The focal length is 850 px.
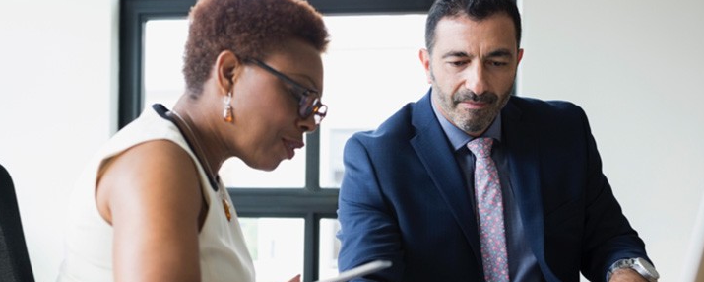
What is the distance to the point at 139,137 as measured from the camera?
1.11m

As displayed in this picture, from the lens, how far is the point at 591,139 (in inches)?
81.8

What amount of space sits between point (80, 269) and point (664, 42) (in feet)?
6.93

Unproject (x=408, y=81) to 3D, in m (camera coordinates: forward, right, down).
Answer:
(3.01, 0.20, -0.21)

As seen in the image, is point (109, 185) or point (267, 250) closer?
point (109, 185)

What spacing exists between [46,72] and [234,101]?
6.19 ft

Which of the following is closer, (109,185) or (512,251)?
(109,185)

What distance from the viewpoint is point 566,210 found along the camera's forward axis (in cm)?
197

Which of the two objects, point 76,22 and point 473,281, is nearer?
point 473,281

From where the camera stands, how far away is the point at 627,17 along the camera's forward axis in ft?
8.91

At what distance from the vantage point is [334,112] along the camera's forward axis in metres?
3.03

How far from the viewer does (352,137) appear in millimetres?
2043

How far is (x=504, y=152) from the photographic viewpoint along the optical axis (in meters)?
2.03

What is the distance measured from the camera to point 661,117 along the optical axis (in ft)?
8.90

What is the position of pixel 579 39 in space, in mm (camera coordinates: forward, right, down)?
(2733, 729, -324)

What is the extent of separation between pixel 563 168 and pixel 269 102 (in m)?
0.97

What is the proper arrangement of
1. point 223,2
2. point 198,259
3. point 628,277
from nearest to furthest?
point 198,259
point 223,2
point 628,277

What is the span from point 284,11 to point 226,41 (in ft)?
0.32

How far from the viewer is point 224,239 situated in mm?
1220

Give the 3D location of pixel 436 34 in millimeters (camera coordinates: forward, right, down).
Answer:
(2016, 200, -253)

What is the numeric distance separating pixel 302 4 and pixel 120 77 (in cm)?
184

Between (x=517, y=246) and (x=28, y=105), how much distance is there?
1.84m

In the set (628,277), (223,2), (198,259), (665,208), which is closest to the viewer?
(198,259)
